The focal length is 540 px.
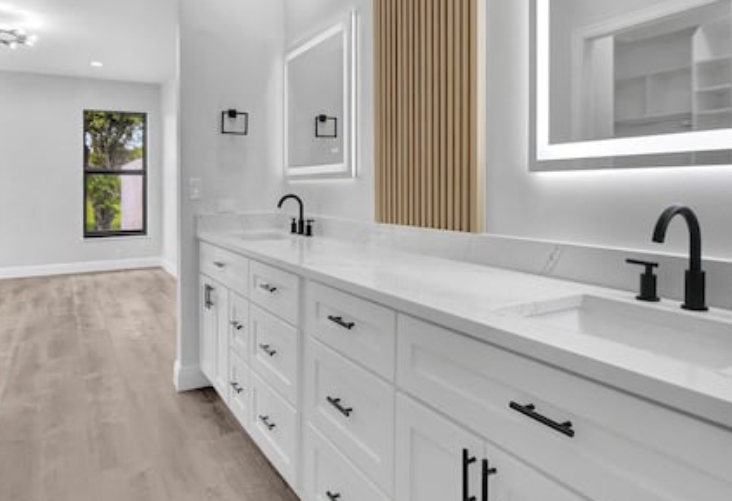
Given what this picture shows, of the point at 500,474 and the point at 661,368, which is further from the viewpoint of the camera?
the point at 500,474

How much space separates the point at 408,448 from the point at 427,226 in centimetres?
102

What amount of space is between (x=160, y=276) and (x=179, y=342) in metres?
4.13

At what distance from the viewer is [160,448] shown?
8.20ft

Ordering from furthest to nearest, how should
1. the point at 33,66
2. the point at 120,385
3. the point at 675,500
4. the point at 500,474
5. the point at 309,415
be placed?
the point at 33,66 > the point at 120,385 > the point at 309,415 > the point at 500,474 > the point at 675,500

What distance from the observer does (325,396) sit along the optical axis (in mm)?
1697

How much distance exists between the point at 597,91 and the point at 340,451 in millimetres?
1255

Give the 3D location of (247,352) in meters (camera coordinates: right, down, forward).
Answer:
(-0.51, 0.43, 2.35)

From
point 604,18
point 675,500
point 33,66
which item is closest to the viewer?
point 675,500

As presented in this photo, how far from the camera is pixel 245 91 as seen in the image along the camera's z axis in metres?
3.23

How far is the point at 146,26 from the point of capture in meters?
4.98

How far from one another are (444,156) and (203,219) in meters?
1.67

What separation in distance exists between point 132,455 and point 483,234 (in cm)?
182

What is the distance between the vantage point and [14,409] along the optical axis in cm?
288

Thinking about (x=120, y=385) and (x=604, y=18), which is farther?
(x=120, y=385)

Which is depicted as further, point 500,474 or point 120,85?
point 120,85

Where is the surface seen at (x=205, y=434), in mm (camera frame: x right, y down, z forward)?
(-772, 873, 2642)

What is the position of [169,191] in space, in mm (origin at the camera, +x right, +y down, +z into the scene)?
(-2774, -842, 7476)

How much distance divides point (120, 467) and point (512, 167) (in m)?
2.01

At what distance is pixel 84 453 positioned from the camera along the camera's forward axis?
245 cm

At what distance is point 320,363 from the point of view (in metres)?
1.71

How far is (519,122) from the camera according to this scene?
5.68 ft

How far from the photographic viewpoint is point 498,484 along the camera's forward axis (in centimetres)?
104
